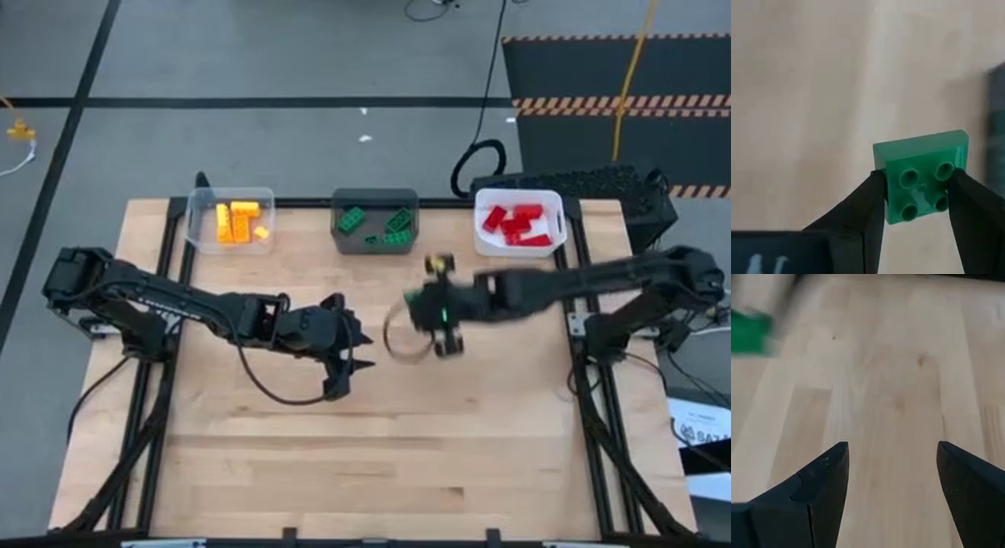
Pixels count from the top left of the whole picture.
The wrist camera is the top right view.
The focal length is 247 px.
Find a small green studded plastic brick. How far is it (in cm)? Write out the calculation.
Position in the image: (921, 175)
Endpoints: (919, 136), (931, 213)
Apparent size = √((931 − 919)² + (213 − 136)²) = 78 px
Physical size ≈ 3.3 cm
Depth = focal length × physical size / apparent size = 247 × 3.3 / 78 = 10.4 cm
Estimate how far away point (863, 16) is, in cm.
25.5
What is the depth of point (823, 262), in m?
0.04
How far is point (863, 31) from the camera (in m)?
0.25
